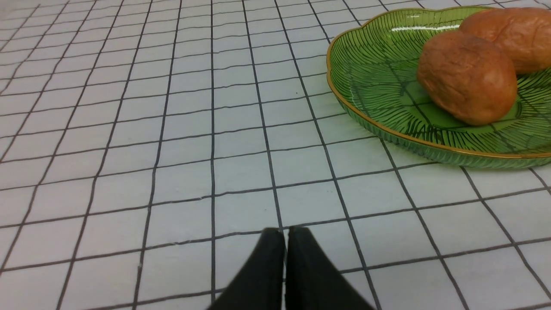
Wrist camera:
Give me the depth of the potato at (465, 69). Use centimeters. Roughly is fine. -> Approximately 30 centimeters.
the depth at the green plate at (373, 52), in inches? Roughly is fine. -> Approximately 16 inches.
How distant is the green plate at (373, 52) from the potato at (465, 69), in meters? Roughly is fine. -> Approximately 0.13 meters.
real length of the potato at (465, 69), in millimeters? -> Approximately 84 millimeters.
